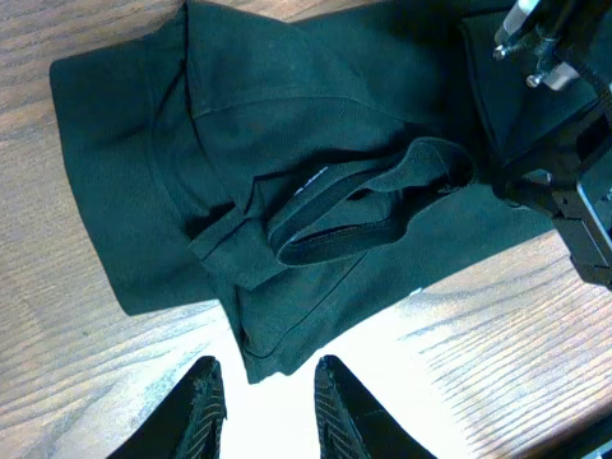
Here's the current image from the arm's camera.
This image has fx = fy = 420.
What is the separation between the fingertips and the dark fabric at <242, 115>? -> Around 21.0 cm, I'd say.
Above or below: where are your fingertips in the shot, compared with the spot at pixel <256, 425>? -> In the shot, the fingertips are above the spot at pixel <256, 425>.
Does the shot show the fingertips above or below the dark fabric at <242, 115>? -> The fingertips appear below the dark fabric at <242, 115> in the shot.
